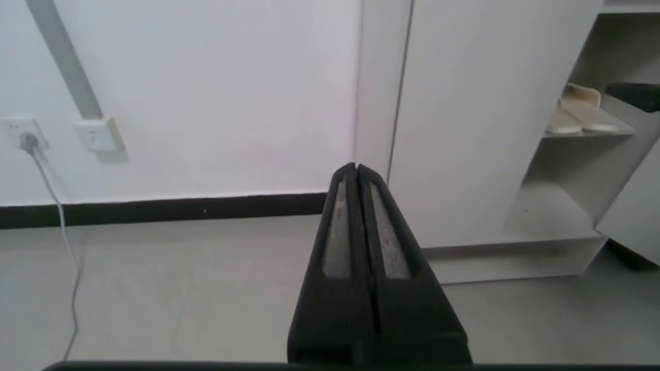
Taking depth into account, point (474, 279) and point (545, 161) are 38 centimetres apart.
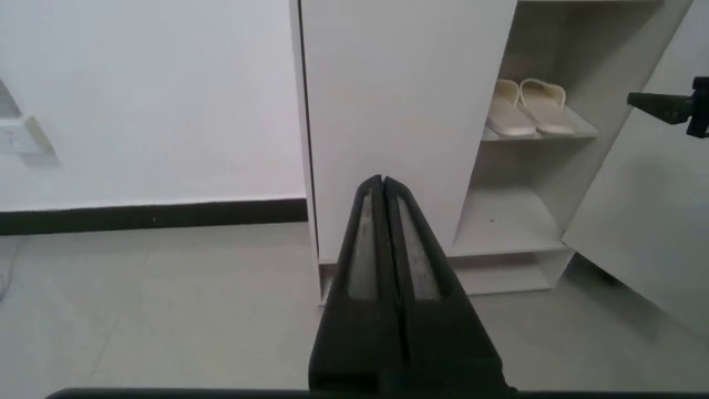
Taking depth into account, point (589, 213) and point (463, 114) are 33 centimetres apart.
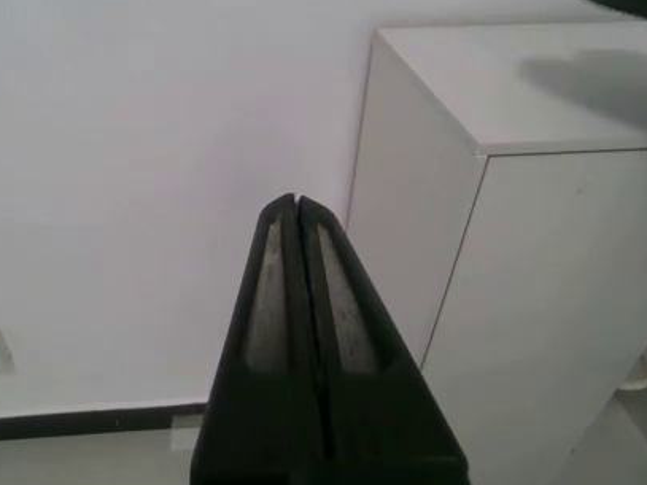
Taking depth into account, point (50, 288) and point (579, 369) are 70 centimetres apart.
